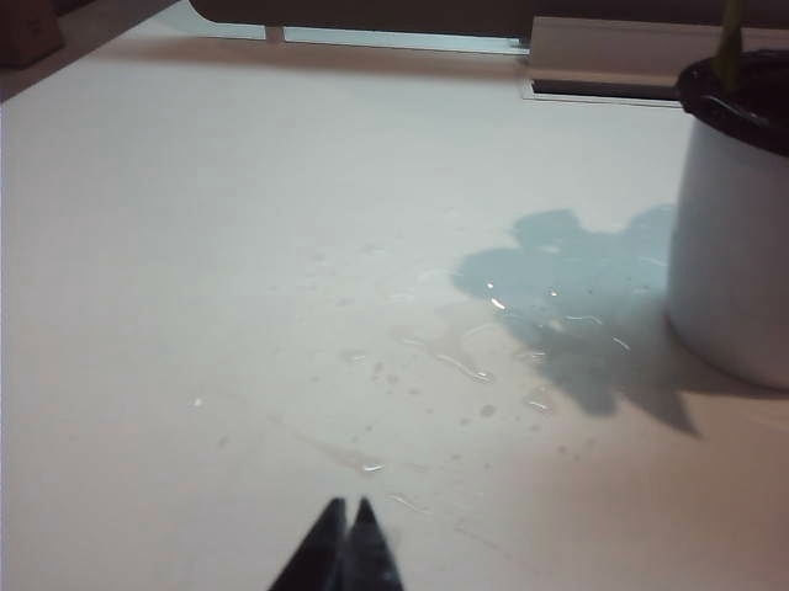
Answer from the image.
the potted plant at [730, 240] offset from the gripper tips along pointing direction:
6.3 inches
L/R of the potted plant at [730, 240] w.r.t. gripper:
right
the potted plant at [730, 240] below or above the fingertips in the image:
above
